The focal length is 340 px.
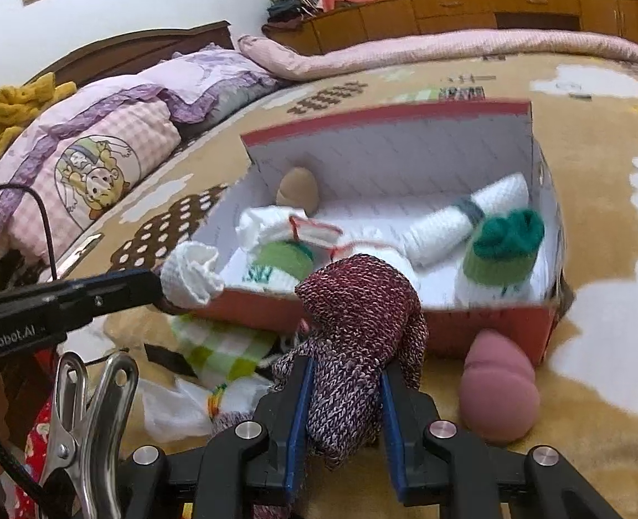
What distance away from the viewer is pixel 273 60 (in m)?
1.22

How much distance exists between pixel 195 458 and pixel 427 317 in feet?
0.40

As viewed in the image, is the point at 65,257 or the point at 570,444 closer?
the point at 570,444

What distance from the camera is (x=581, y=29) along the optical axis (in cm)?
129.9

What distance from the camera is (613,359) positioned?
12.8 cm

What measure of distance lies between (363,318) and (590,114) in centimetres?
51.3

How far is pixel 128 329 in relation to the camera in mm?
313

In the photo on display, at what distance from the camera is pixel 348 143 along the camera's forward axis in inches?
11.60

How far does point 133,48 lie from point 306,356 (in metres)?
1.98

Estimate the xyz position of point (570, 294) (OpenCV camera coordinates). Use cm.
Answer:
(11.3, 1.5, 12.3)

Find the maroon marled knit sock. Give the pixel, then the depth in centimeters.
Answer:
(359, 315), 11.3 centimeters

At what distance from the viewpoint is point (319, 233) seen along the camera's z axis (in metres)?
0.26

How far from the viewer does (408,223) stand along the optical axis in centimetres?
27.6

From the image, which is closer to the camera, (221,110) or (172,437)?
(172,437)

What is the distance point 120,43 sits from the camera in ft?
4.22

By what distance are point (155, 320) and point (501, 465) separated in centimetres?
31.6

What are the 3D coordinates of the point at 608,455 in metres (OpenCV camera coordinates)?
(0.134, 0.091, 0.095)

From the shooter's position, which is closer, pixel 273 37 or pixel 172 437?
pixel 172 437
